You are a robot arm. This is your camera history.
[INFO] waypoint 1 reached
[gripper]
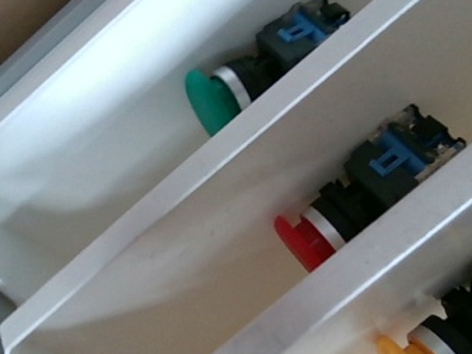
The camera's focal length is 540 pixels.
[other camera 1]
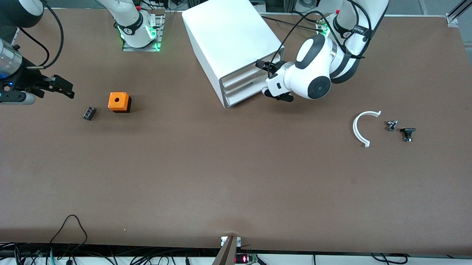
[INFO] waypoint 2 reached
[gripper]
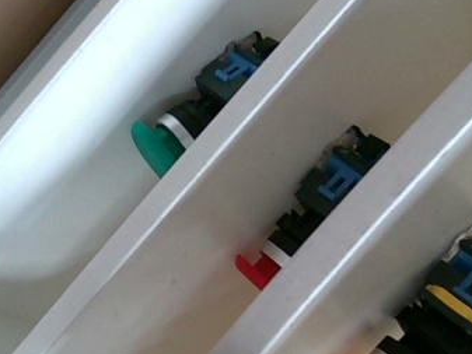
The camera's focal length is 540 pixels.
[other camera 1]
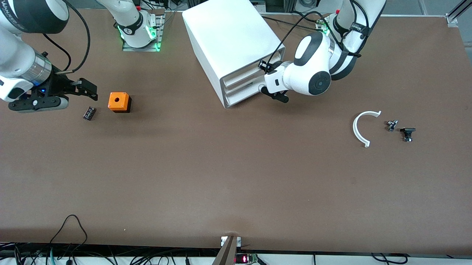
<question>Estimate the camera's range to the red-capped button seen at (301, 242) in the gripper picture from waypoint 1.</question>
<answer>214 mm</answer>
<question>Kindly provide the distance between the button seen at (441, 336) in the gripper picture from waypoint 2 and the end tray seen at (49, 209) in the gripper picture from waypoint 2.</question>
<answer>169 mm</answer>
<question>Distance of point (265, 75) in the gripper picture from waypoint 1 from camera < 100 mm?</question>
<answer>No</answer>
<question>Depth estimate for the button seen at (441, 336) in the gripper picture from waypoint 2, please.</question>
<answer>161 mm</answer>
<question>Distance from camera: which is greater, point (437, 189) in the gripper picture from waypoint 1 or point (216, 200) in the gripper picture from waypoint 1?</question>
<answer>Point (216, 200) in the gripper picture from waypoint 1</answer>
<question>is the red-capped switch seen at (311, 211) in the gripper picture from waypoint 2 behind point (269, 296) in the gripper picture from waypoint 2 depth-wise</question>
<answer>Yes</answer>
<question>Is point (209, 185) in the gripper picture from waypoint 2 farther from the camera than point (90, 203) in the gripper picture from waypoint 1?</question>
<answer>No</answer>
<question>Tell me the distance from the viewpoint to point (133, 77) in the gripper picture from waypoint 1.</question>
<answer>229 mm</answer>
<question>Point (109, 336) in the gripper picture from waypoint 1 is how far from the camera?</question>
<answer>214 mm</answer>
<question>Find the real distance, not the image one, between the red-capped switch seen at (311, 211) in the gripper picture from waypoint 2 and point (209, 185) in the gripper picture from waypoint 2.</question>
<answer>50 mm</answer>
